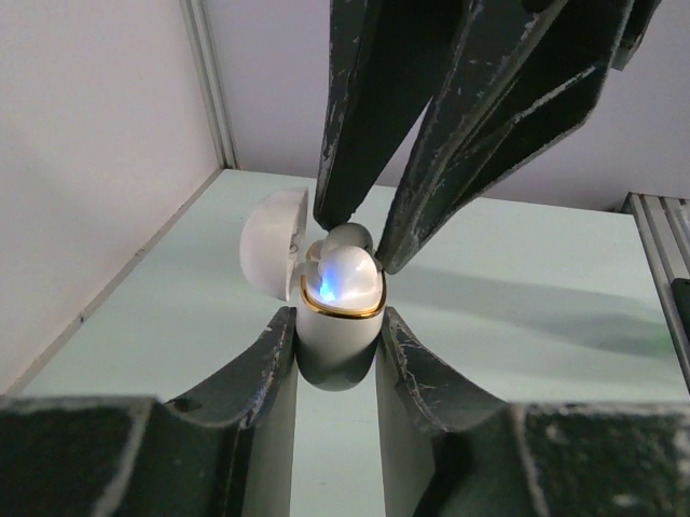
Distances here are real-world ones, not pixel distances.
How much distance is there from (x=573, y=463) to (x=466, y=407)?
0.045 m

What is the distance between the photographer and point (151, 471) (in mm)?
40

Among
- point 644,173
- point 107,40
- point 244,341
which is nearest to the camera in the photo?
point 244,341

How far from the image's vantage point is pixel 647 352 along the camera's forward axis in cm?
52.0

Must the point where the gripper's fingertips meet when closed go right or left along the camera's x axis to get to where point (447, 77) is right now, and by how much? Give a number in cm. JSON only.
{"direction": "right", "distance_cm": 2.5}

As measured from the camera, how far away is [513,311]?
575mm

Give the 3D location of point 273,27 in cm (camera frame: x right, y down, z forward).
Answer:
(-11.5, -37.1, 74.3)

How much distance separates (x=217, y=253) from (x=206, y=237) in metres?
0.046

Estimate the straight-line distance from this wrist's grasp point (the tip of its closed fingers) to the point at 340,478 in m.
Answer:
0.335

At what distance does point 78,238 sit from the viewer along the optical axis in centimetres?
60.2

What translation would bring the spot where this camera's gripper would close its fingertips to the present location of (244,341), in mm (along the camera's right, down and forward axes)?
(-120, 81, 409)

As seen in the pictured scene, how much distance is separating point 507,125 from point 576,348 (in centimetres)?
48.3

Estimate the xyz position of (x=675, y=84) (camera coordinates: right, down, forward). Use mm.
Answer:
(465, -245, 644)

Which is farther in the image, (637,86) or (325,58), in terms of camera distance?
(325,58)

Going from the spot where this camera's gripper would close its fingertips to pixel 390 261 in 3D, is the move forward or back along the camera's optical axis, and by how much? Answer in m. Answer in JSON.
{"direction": "back", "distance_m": 0.018}

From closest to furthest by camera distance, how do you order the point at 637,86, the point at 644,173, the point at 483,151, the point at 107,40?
the point at 483,151 < the point at 107,40 < the point at 637,86 < the point at 644,173

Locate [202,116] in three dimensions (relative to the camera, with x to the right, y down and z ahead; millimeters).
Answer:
(-257, -255, 834)

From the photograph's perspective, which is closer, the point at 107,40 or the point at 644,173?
the point at 107,40

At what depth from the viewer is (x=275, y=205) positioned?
12.9 centimetres

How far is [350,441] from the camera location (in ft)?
1.496

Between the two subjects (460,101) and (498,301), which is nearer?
(460,101)

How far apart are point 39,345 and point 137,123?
0.332 meters

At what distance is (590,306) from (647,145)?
31.0 cm

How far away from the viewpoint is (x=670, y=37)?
611 mm

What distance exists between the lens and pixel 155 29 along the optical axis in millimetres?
687

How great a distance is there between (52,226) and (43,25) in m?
0.228

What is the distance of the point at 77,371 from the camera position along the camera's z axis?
0.535 m
